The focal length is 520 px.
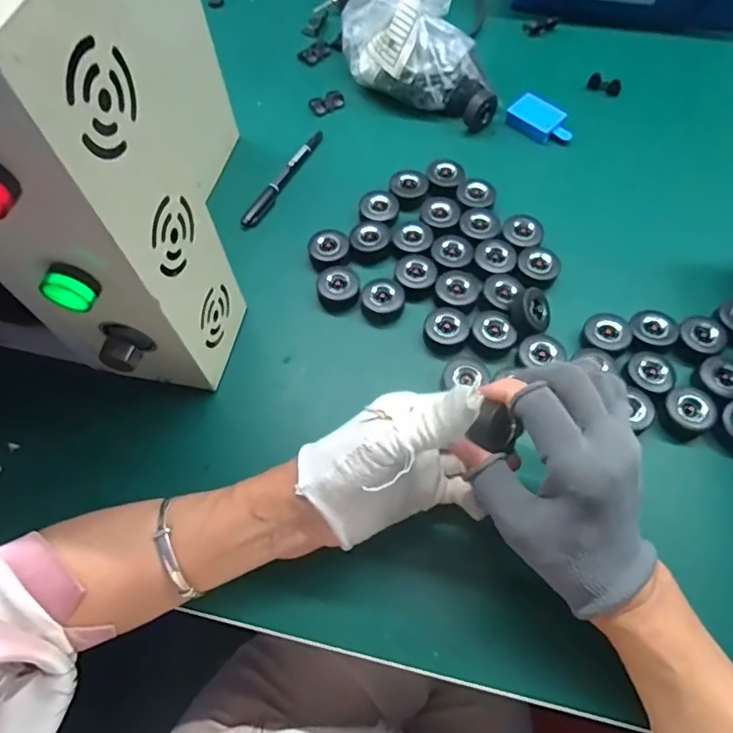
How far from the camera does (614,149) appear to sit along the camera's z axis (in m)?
0.543

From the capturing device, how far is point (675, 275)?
49.0 centimetres

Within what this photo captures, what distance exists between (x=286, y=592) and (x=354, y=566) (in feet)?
0.159

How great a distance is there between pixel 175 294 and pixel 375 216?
0.224 m

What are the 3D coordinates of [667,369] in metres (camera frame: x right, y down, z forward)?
(0.236, 0.003, 0.405)

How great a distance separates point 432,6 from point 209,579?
0.558 metres

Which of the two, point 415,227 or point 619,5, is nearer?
point 415,227

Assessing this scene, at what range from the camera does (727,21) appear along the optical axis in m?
0.600

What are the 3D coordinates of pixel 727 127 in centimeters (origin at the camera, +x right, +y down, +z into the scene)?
(39.0, -25.7, 56.1)

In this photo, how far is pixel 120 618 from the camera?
314 mm

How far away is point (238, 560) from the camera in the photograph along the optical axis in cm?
32.3

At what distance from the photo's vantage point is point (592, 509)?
26.6cm

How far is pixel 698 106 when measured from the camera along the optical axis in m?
0.579

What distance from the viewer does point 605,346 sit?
0.420 m

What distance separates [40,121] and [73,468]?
293 mm

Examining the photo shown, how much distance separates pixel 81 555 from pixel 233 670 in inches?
9.79

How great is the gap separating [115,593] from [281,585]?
0.333 ft

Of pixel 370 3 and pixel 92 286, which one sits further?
pixel 370 3

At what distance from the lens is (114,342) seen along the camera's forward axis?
35.8 cm

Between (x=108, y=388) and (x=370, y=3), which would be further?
(x=370, y=3)

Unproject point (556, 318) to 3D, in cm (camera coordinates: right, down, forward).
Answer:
(17.3, -4.3, 47.0)

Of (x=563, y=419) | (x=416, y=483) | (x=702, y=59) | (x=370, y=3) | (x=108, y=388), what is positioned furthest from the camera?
(x=702, y=59)

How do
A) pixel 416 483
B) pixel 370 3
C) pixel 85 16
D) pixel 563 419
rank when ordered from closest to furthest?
pixel 85 16, pixel 563 419, pixel 416 483, pixel 370 3
